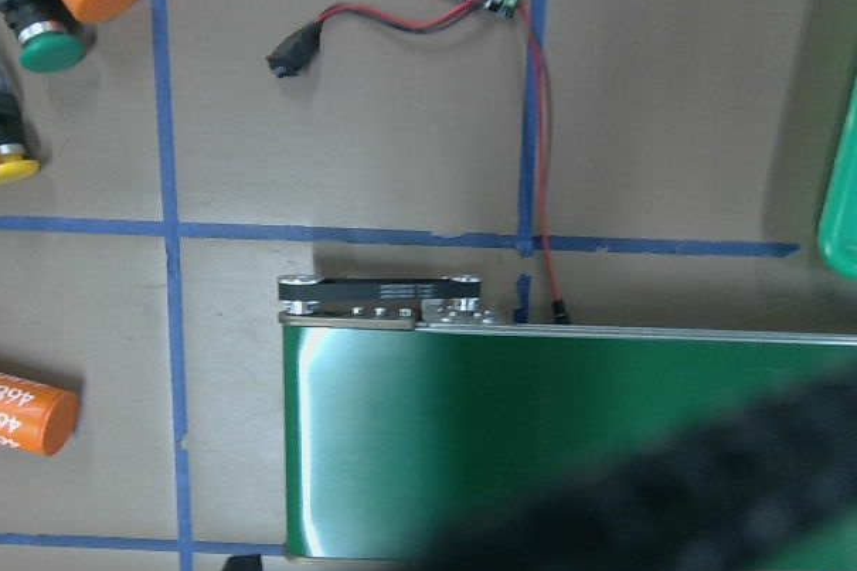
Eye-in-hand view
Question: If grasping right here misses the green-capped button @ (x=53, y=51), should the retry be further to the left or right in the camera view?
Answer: Left.

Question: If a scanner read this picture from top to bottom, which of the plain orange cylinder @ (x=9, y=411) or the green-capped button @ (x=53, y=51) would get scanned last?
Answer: The plain orange cylinder.

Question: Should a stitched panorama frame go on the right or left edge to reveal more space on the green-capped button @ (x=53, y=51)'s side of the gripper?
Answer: Left.

